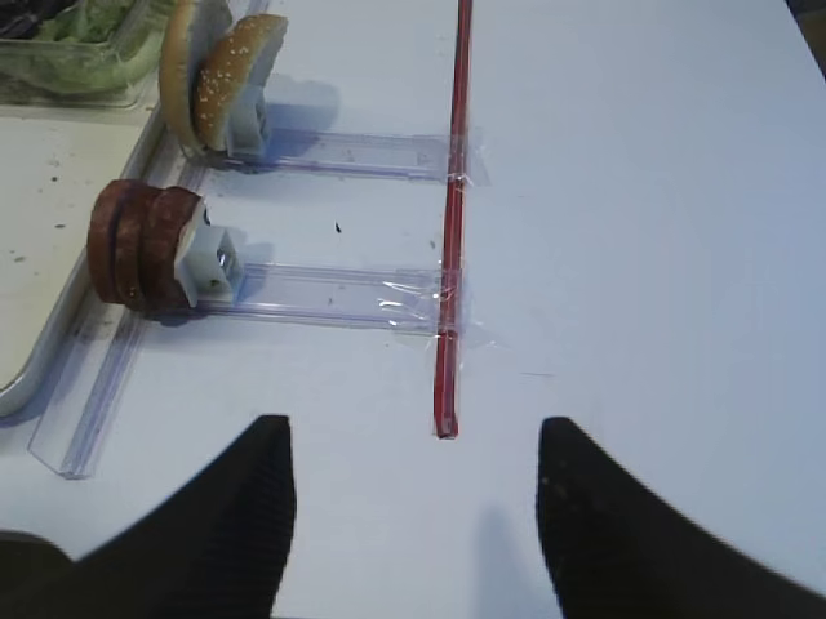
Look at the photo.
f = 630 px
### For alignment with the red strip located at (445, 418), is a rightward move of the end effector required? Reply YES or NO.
YES

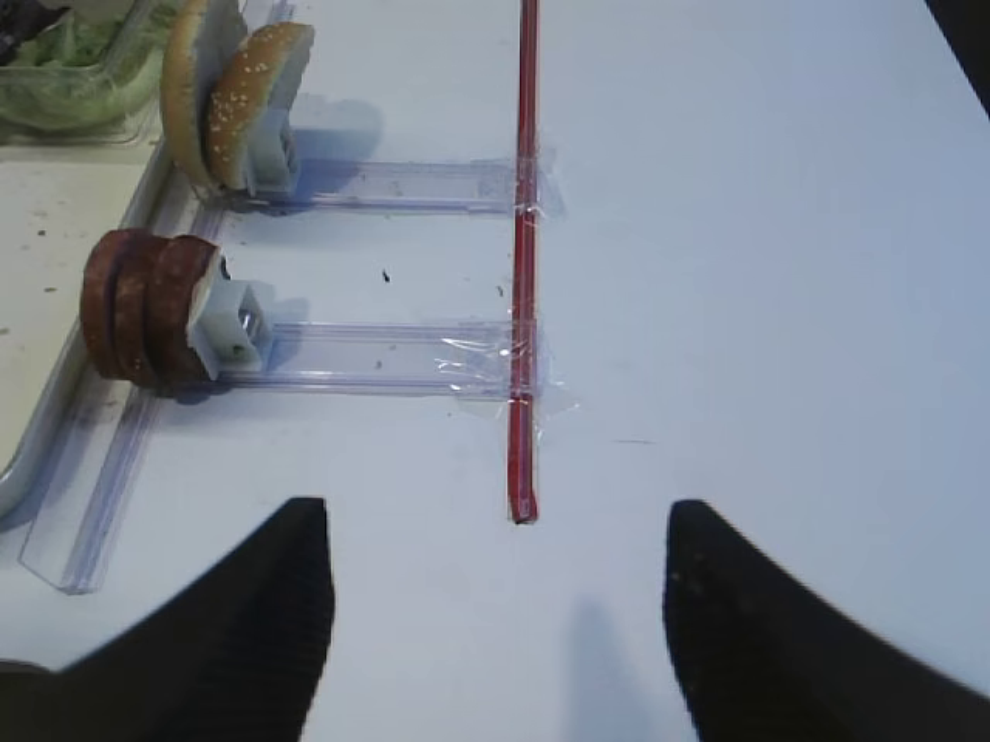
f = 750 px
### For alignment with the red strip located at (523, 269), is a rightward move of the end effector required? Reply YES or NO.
YES

